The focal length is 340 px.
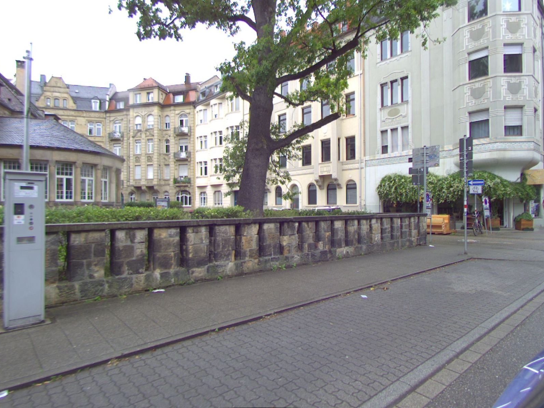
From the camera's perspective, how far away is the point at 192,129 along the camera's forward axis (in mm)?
49006

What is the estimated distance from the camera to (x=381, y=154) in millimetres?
26764

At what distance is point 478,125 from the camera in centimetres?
2157

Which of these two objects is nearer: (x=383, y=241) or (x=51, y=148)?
(x=383, y=241)

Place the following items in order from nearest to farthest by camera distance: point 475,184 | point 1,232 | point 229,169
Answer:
point 1,232
point 229,169
point 475,184

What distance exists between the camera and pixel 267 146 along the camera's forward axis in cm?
1290

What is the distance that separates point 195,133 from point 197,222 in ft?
148

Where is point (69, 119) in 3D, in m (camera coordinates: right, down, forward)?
(-31.51, -12.70, 51.62)

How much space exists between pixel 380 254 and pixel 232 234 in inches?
194

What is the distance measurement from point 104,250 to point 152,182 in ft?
155

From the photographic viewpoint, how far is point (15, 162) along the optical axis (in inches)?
924

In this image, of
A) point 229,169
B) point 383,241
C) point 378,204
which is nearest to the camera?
point 383,241

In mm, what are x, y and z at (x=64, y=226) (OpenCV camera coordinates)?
(-2864, 298, 4580)

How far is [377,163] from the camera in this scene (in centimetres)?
2708

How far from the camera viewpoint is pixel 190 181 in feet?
161

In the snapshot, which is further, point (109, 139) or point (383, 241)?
point (109, 139)

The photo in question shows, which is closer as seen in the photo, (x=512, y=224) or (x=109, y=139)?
(x=512, y=224)

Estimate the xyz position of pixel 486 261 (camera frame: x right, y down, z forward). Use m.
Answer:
(5.53, 1.44, 8.90)

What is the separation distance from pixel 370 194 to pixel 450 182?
659 cm

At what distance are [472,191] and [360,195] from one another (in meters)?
9.59

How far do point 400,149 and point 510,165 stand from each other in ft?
22.9

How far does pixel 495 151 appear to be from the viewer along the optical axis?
2046 cm

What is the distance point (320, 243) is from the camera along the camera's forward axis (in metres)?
8.34
